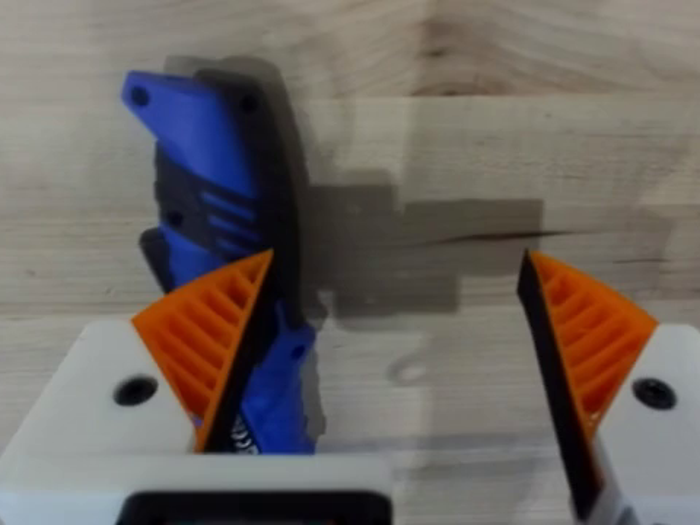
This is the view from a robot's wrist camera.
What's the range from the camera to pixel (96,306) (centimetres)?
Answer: Pixel (96,306) appears at a camera distance of 24.8 cm.
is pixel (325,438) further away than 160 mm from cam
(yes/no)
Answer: Yes.
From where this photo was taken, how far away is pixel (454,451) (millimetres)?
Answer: In this image, the depth of pixel (454,451) is roughly 285 mm.
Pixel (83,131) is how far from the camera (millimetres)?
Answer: Relative to the camera, pixel (83,131) sits at a depth of 211 mm.
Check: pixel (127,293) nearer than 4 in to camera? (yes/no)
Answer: No.
